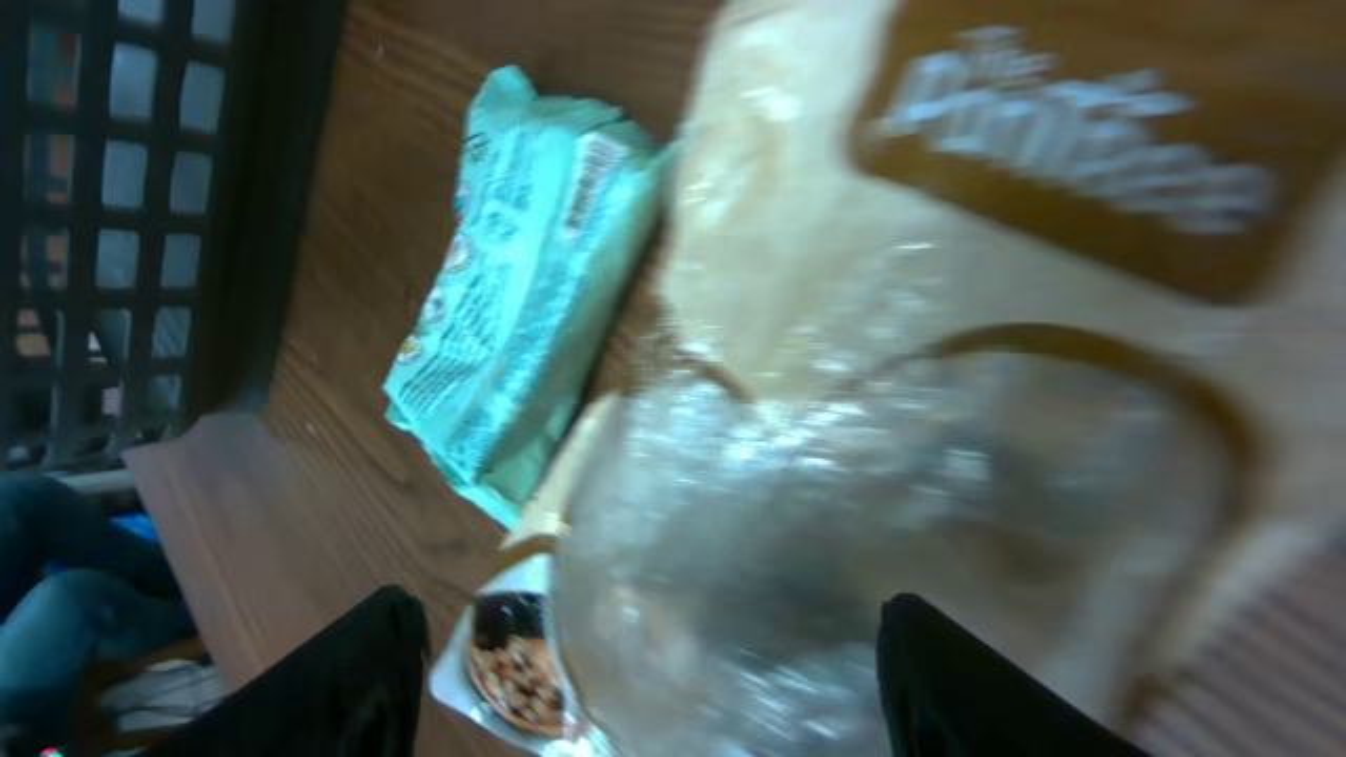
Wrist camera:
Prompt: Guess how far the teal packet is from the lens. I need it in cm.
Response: 19.0 cm.

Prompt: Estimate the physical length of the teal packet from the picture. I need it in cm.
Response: 12.2 cm.

